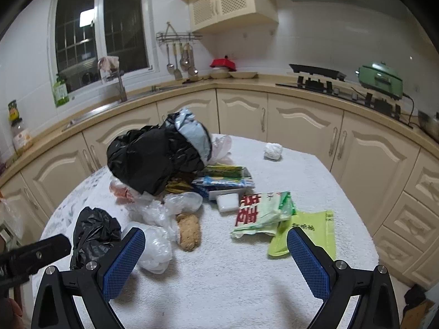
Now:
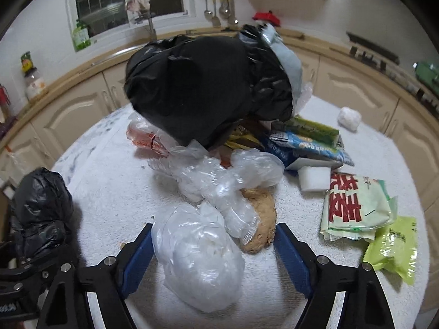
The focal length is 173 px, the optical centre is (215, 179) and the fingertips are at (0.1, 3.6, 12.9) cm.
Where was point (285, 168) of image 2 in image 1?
[208, 199]
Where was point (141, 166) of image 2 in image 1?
[120, 209]
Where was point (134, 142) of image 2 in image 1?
[115, 194]
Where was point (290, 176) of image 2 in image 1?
[213, 204]
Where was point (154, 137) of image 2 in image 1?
[127, 190]
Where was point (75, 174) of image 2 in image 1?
[74, 217]
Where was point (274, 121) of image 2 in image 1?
[196, 171]
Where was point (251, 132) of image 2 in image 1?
[185, 180]
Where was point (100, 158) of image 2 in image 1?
[91, 206]
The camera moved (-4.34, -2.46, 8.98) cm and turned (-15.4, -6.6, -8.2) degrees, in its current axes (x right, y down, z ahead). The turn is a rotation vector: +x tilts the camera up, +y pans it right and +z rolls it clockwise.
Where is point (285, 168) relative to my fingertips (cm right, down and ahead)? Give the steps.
Match in image 1: (208, 199)
Lens distortion: too large to triangulate
Depth by eye ≈ 14.2 cm
Right of the camera ≈ 6.2 cm
Down from the camera ≈ -0.9 cm
From the fingertips = (right, down, depth) - fingertips = (6.2, -0.9, 14.2) - (0.1, 3.6, 12.9) = (6.1, -4.5, 1.3) cm
Between the fingers? no
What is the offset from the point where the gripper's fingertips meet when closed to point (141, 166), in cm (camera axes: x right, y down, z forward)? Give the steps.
Match in image 1: (120, 209)
Lens distortion: too large to triangulate
Depth by eye ≈ 16.6 cm
Right of the camera ≈ -7.6 cm
Down from the camera ≈ -1.3 cm
From the fingertips = (right, down, depth) - fingertips = (-7.6, -1.3, 16.6) - (0.1, 3.6, 12.9) = (-7.7, -4.9, 3.7) cm
Between the fingers? no
